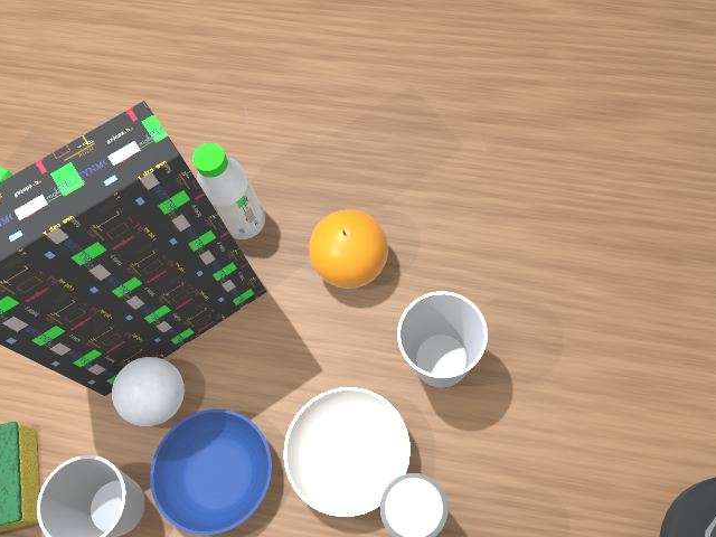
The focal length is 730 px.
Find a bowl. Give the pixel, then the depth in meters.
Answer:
(346,451), 0.714 meters

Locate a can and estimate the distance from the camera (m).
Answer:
(414, 507), 0.565 m

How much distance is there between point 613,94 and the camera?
837mm

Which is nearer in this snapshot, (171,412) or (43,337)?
(43,337)

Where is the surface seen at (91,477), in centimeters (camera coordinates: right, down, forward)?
(-24.9, 19.5, 70.1)

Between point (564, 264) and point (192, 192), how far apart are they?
0.402 meters

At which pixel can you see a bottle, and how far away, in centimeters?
[228, 191], 72.1 centimeters

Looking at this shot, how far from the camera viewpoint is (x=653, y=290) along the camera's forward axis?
74.6 centimetres

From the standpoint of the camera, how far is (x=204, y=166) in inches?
27.25

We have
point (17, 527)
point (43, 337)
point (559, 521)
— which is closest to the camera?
point (43, 337)

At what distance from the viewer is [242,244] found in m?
0.812

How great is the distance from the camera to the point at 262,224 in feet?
2.665

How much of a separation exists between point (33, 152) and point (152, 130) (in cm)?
42.3

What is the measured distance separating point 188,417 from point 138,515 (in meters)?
0.099

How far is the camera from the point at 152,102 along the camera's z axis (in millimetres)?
893

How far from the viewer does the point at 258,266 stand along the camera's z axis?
2.625 ft

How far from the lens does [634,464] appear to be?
0.686 metres

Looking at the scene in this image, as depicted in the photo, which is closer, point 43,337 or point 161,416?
point 43,337

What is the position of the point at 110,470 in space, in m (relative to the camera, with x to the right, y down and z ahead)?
(-0.229, 0.187, 0.692)

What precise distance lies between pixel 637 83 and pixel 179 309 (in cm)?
57.3
